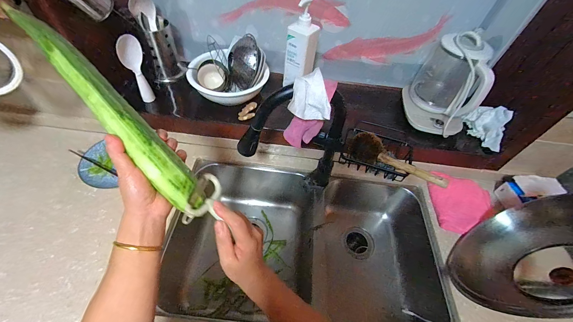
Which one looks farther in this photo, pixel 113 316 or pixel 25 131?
pixel 25 131

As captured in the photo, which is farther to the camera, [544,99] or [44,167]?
[44,167]

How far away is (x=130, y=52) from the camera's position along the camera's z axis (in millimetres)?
650

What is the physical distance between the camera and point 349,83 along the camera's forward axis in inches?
35.77

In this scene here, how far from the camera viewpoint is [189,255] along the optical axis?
76.0 cm

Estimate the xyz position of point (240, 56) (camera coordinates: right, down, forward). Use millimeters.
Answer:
(-133, -302, 722)

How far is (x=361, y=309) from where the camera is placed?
0.788 m

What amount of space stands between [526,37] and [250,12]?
78.0 cm

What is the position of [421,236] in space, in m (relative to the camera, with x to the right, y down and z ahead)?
(0.402, 0.225, 0.746)

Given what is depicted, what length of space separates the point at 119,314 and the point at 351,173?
656 mm

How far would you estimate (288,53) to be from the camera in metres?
0.717

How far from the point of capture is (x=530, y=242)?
22.84 inches

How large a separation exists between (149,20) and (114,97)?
0.559 m

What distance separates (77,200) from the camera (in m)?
0.669

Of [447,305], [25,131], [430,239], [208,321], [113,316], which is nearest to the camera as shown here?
[113,316]

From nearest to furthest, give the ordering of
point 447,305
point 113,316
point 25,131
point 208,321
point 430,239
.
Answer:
1. point 113,316
2. point 208,321
3. point 447,305
4. point 430,239
5. point 25,131

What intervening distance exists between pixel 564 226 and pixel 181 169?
79.9cm

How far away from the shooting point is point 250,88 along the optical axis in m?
0.758

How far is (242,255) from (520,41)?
3.030ft

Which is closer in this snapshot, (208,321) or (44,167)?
(208,321)

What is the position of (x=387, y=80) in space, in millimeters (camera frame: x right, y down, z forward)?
(354, -282, 880)

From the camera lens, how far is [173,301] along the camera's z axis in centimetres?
70.6

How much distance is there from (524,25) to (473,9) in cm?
14.4
